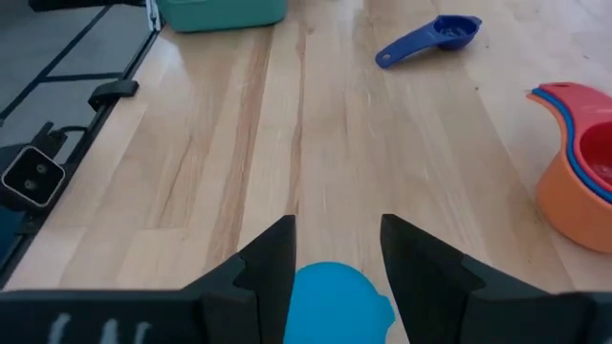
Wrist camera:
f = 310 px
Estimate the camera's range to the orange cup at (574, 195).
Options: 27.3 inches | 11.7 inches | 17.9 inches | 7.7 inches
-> 7.7 inches
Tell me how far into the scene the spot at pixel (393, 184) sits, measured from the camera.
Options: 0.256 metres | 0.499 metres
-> 0.256 metres
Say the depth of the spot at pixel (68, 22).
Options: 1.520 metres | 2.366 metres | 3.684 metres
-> 2.366 metres
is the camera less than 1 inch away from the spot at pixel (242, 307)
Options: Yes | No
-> No
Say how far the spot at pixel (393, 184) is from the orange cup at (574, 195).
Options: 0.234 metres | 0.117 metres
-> 0.117 metres
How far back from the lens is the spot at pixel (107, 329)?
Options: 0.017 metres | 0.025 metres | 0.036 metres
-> 0.036 metres
